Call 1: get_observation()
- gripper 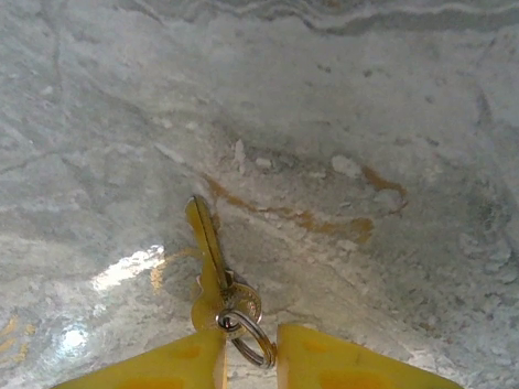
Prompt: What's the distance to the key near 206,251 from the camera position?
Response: 9.3 centimetres

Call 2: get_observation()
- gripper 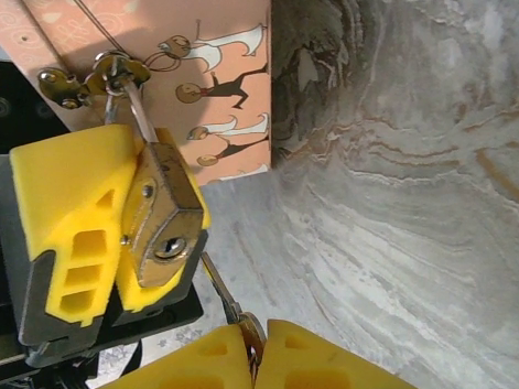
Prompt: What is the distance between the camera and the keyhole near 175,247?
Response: 10.5 centimetres

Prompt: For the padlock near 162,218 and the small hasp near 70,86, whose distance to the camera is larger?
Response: The small hasp

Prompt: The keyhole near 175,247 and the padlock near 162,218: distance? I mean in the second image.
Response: 1.0 centimetres

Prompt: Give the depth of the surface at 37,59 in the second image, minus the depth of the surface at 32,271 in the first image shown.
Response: 2.7 centimetres

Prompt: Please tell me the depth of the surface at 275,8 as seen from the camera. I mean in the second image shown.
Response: 21.5 centimetres

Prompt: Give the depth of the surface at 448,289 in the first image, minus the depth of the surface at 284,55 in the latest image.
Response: -12.0 centimetres

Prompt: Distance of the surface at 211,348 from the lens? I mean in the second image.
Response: 8.1 centimetres

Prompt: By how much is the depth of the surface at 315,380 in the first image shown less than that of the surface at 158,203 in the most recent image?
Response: 3.2 centimetres

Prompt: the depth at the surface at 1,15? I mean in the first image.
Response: 7.5 centimetres

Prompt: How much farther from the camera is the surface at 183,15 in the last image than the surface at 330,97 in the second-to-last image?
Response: 4.9 centimetres

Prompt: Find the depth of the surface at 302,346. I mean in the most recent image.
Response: 8.1 centimetres

